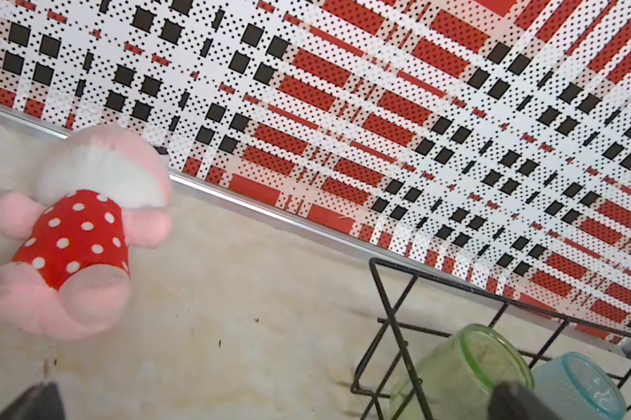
Input: To make the centring error on the frosted cup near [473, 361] worse, should the camera be rotated right or left?
Output: Left
Input: If the image were flipped top to bottom before planning, on which side, right or left, would the pink plush appear?
Output: Left
Input: Using only one horizontal arrow key, which one, left or right, walks a crosshair from the pink plush onto the frosted cup?
Output: Right
